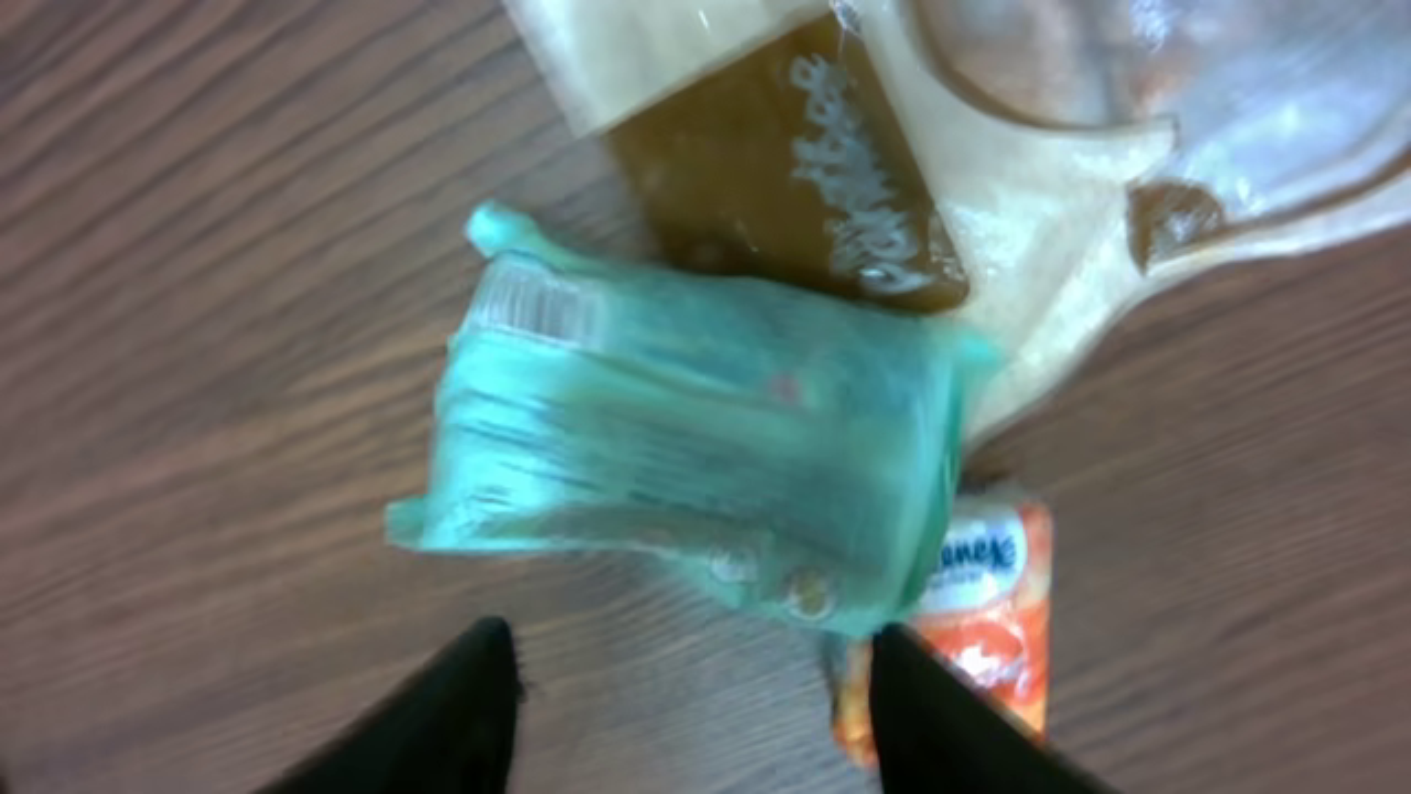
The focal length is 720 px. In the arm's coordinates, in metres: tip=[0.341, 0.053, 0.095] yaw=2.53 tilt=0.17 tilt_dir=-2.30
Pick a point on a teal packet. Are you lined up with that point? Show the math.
Teal packet: pixel (702, 420)
Where the gripper would land: (693, 473)
Gap right in the picture ≈ 0.002 m
Gap up in the picture ≈ 0.013 m
Picture right, in the arm's axes = (cos(yaw), sin(yaw)) = (cos(2.53), sin(2.53)) = (-0.819, 0.574)
Picture up, in the arm's axes = (-sin(yaw), cos(yaw)) = (-0.574, -0.819)
Move = gap right * picture right + gap up * picture up = 0.002 * (-0.819, 0.574) + 0.013 * (-0.574, -0.819) = (-0.009, -0.009) m
Target = tip + move = (0.341, 0.053) + (-0.009, -0.009) = (0.332, 0.044) m
Length of the move = sqrt((-0.009)^2 + (-0.009)^2) = 0.013 m
Lined up (within 0.02 m)? 0.013 < 0.02, so yes
